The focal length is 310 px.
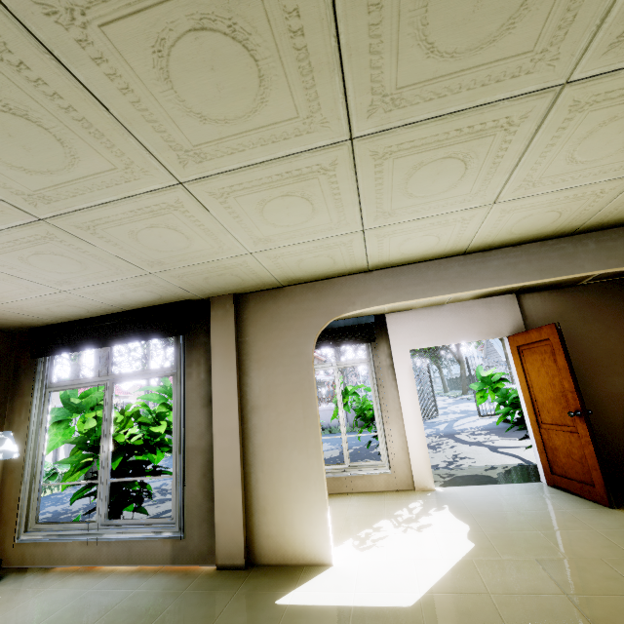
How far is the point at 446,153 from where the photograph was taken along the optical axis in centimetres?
181

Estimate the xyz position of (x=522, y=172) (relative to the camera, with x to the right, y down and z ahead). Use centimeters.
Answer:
(138, -92, 205)

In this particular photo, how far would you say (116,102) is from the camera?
131 centimetres

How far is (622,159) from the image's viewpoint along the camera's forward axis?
2035mm

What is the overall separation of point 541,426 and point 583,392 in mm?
878

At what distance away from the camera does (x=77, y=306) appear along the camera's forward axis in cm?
360

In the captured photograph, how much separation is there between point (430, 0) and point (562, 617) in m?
3.39

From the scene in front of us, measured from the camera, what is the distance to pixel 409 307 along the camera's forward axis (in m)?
5.16

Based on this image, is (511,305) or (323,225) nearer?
(323,225)

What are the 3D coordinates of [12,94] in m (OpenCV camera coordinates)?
(-1.18, -0.86, 1.23)

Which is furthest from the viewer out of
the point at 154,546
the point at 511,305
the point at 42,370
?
the point at 511,305

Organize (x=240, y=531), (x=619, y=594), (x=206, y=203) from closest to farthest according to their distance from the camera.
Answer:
(x=206, y=203) → (x=619, y=594) → (x=240, y=531)

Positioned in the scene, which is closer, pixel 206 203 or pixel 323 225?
pixel 206 203

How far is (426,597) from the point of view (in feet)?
7.65

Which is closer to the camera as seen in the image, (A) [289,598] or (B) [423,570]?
(A) [289,598]

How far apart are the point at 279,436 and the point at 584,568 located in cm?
272

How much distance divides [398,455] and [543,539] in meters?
2.10

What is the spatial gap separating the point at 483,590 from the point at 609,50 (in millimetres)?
3352

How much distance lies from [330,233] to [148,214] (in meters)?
1.33

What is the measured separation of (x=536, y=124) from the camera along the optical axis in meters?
1.67

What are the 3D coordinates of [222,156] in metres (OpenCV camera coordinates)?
(-0.47, -0.83, 1.66)

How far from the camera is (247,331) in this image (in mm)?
3625

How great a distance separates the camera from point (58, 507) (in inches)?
286
